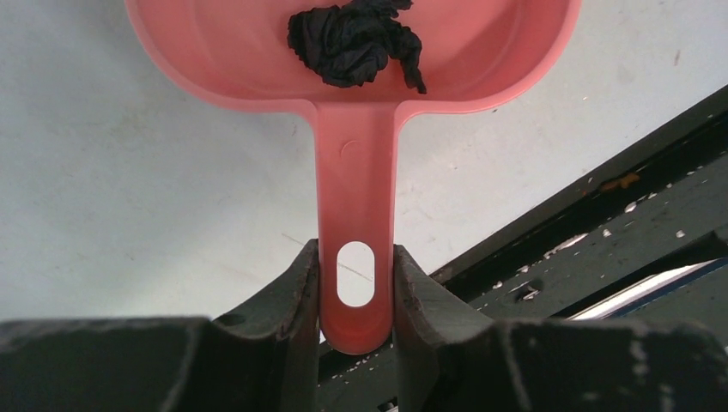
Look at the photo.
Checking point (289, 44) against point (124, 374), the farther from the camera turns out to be point (289, 44).
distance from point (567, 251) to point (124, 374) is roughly 219 millimeters
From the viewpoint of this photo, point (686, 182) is 186 millimeters away.
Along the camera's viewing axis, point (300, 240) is 212 millimeters out.
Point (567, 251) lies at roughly 205 millimeters from the camera.
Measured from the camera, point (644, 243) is 201 millimeters away.
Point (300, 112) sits 117 millimeters from the camera.
